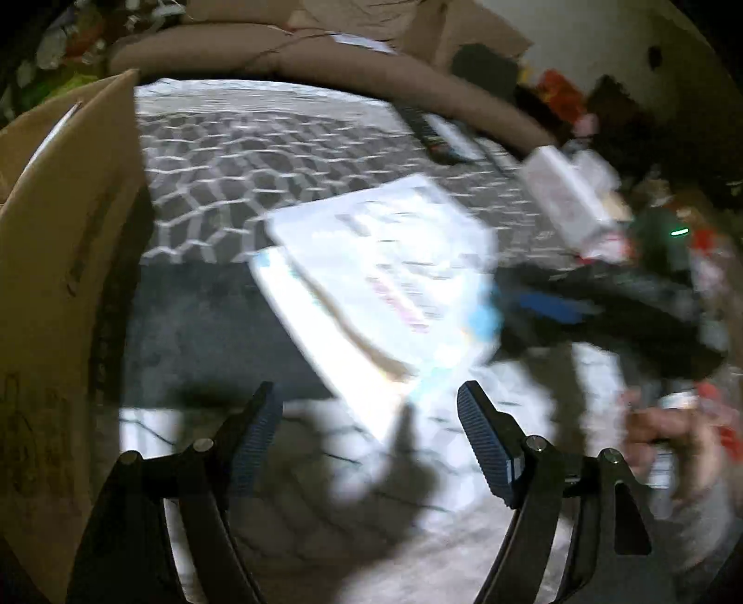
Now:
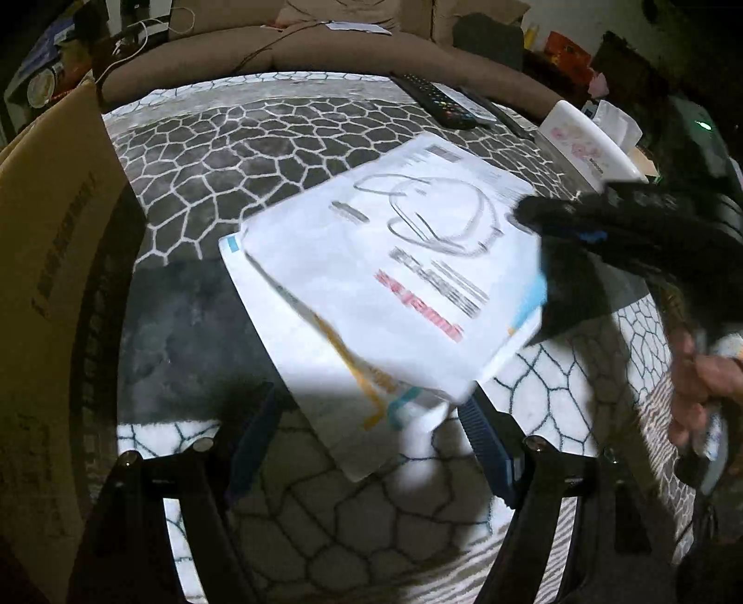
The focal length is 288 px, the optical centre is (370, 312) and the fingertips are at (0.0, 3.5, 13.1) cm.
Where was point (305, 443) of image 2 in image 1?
[301, 430]
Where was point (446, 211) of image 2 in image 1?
[421, 242]
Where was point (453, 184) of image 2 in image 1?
[430, 222]
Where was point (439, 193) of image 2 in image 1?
[417, 227]
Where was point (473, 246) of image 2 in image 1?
[438, 273]
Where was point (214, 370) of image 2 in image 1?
[222, 363]
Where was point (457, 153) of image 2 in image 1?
[437, 196]
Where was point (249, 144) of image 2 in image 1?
[255, 156]
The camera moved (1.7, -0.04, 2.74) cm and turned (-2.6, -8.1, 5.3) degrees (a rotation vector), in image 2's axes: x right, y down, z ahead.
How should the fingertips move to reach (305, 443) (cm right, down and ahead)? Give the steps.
Same point in image 1: (301, 430)
Lens distortion: small
Corrected for the turn = (301, 430) rotated by (2.6, 8.1, -5.3) degrees = (354, 417)
Disparity in x = 354 - 305 = 49 px
Pixels from centre = 354 - 370 = -16 px
Depth = (focal length × move right - pixels from centre × move ahead) / disparity = (288 × 1.7 - (-16) × 2.74) / 49 = (489.6 - (-43.84)) / 49 = 533.44 / 49 = 10.9 cm
Right of the camera ≈ -2.7 cm
Down from the camera ≈ 5.5 cm
From the fingertips = (right, down, depth) - fingertips = (-2.7, 5.5, 10.9) - (0.0, 3.5, 13.1) = (-2.7, 2.0, -2.2) cm
Would closing now pinch that exact spot? maybe
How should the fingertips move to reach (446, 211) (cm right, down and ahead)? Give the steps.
Same point in image 1: (421, 242)
Lens distortion: too large to triangulate
Depth by eye ≈ 17.4 cm
Right of the camera ≈ 4.9 cm
Down from the camera ≈ -6.5 cm
From the fingertips = (right, down, depth) - fingertips = (4.9, -6.5, 17.4) - (0.0, 3.5, 13.1) = (4.9, -10.0, 4.3) cm
Would closing now pinch that exact spot? no
